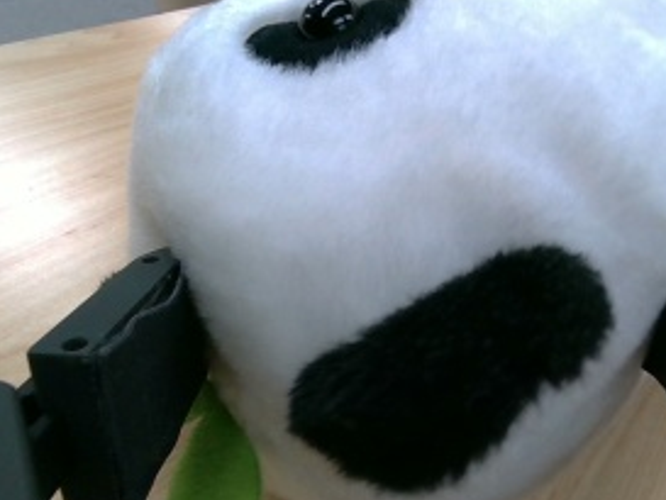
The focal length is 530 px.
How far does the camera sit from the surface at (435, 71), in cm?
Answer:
The depth is 9.1 cm.
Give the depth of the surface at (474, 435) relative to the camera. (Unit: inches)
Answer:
Approximately 3.6 in.
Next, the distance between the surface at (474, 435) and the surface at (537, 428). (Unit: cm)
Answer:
It comes to 1.2 cm.
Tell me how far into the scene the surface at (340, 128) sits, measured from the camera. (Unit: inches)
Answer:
That's 3.7 in.
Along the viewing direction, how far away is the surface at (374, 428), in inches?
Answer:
That's 3.7 in.
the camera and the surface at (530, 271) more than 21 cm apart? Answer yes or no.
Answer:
No.
